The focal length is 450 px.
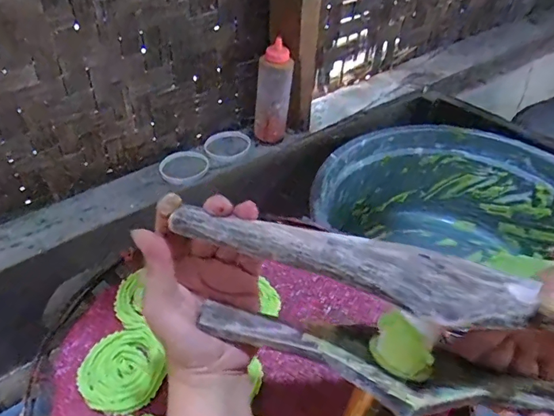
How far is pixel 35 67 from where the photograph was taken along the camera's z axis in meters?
0.594

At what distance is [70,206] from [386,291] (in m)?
0.627

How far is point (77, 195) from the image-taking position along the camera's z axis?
752 mm

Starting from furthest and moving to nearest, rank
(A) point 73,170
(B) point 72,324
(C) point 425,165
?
(C) point 425,165, (A) point 73,170, (B) point 72,324

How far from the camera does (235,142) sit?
2.929 ft

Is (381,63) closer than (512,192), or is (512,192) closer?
(512,192)

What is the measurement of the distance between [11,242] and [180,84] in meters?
0.374

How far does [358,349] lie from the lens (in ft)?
1.004

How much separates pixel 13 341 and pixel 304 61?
2.100 feet

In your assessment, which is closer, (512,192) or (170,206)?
(170,206)

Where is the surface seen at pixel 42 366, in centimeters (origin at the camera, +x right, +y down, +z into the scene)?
(-22.1, 14.9, 40.9)

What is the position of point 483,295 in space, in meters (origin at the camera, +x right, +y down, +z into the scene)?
(0.117, 0.050, 0.266)

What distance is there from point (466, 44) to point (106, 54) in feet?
2.997

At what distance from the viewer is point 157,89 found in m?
0.749

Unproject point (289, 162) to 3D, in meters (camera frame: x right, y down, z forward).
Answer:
(0.023, -0.088, 0.881)

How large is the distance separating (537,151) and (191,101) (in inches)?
22.65

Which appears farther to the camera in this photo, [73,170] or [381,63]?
[381,63]

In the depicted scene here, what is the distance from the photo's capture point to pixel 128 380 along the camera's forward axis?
1.303 feet

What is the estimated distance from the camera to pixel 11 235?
0.675 m

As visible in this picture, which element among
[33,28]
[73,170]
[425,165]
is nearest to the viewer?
[33,28]

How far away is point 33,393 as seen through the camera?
1.275ft

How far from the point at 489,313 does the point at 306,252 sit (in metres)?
0.106

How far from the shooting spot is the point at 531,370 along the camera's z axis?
1.096ft
